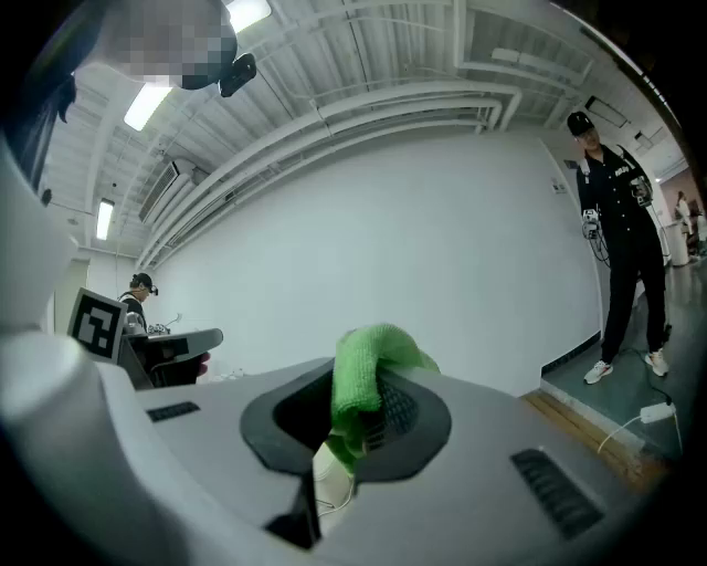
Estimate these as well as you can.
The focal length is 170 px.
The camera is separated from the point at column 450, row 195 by 1.127 metres.
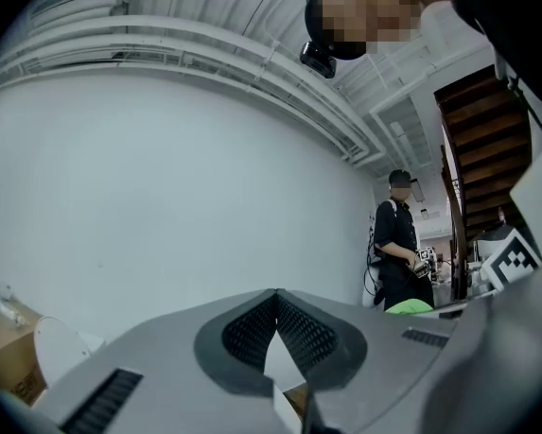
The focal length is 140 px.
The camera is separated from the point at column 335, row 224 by 1.366 metres.
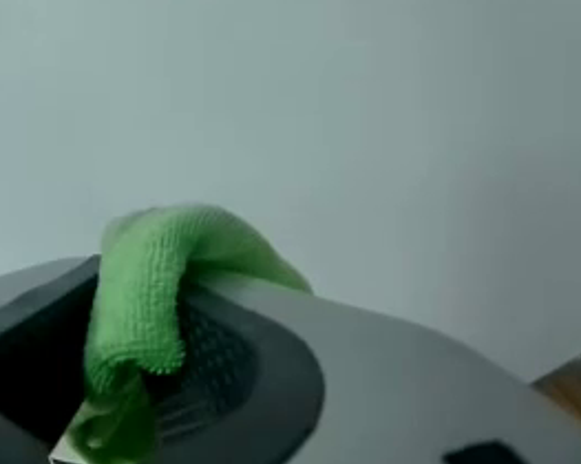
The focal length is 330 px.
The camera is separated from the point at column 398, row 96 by 0.638 metres.
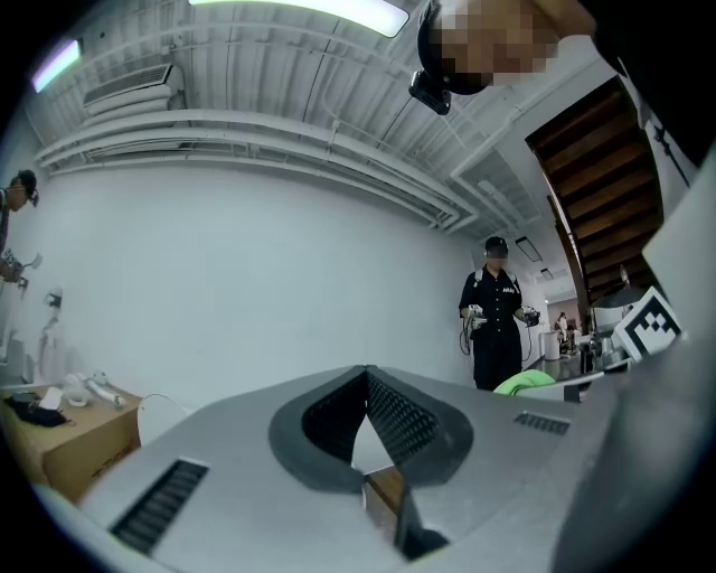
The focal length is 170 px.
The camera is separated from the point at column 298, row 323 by 1.069 metres.
